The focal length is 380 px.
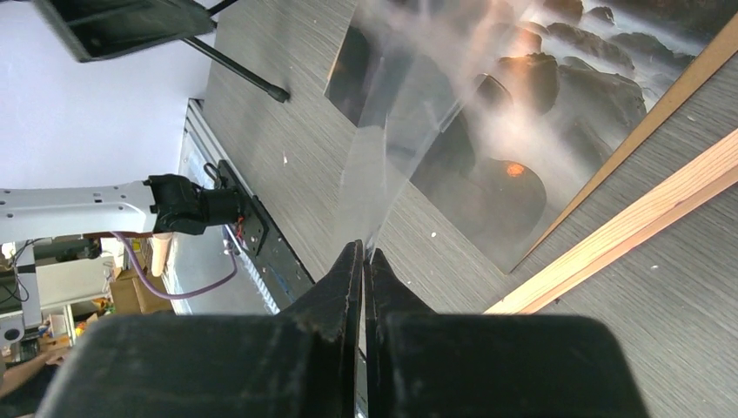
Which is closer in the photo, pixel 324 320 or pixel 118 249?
pixel 324 320

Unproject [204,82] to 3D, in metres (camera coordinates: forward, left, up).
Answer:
(0.810, 0.362, 0.277)

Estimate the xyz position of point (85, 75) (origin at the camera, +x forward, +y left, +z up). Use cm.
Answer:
(67.9, 52.1, 24.6)

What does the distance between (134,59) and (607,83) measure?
2.588 feet

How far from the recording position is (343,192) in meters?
0.458

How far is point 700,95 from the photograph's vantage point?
21.3 cm

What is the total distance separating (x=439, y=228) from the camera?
1.165 feet

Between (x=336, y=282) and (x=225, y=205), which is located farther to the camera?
(x=225, y=205)

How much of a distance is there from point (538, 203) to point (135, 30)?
0.299 metres

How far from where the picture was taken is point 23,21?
58.9 cm

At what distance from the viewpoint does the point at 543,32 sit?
26.7cm

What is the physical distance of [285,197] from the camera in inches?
21.81

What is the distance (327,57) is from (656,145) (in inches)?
13.84

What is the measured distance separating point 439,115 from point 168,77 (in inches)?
26.21

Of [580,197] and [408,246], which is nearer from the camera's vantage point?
[580,197]

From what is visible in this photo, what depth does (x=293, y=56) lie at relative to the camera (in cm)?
50.7

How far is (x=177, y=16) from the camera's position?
23.4 cm

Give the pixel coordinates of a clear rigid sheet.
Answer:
(374,200)
